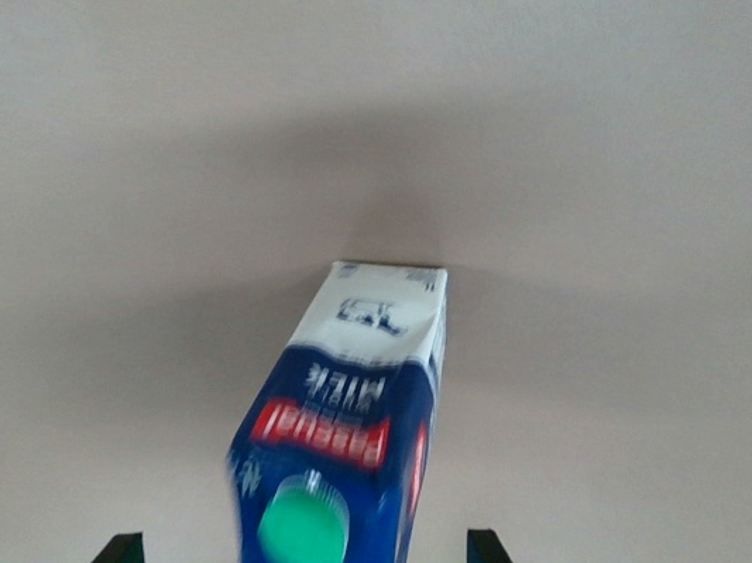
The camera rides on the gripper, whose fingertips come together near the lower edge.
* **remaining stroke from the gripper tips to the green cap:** 0.029m.
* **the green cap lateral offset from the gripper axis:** 0.003m left.
